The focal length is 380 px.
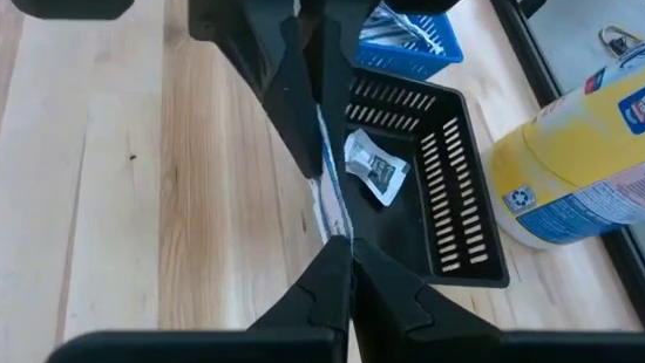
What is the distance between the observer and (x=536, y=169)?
11.38 inches

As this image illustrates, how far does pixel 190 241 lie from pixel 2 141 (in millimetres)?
121

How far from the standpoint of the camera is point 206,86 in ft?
0.926

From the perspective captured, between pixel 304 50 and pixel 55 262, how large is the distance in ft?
0.560

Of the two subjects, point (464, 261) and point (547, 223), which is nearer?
point (464, 261)

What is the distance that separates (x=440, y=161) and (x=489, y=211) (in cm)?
6.2

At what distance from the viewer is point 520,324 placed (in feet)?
0.961

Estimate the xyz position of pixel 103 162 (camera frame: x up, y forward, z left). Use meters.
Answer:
(0.012, 0.229, 0.134)

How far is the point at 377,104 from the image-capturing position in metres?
0.302

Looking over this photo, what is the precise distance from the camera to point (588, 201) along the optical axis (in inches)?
10.53

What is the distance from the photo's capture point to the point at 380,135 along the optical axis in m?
0.323

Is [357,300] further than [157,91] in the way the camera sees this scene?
No

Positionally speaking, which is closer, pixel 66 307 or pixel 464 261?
pixel 66 307

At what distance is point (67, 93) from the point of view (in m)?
0.239

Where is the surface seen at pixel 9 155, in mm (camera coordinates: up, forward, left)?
(15, 210, 178)

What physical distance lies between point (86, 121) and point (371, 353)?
23.5 centimetres

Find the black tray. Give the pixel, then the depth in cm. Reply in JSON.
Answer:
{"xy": [470, 197], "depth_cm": 27.3}

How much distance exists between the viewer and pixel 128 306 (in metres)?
0.200
